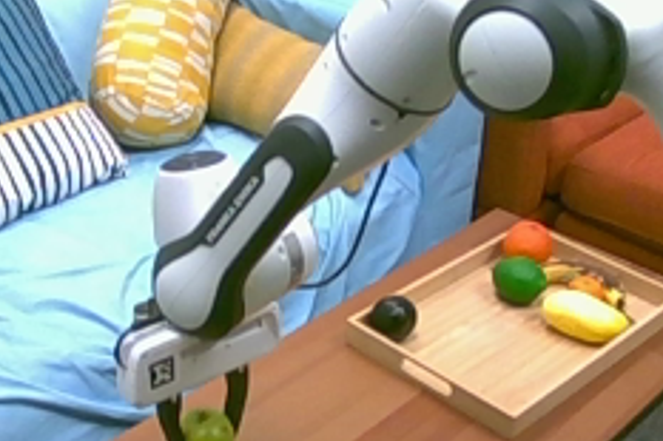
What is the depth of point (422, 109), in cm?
92.0
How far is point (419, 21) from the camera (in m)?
0.869
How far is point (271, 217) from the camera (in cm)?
96.1
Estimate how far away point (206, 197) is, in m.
1.106
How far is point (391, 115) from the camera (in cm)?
91.7
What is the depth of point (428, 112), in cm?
92.7
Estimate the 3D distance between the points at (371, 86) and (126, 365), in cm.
42.5
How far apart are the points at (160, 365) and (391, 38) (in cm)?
45.5
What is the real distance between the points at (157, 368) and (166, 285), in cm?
17.1
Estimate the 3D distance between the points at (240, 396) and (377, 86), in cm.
48.8
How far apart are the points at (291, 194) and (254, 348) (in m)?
0.349
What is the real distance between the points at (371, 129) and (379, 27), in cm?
8.2
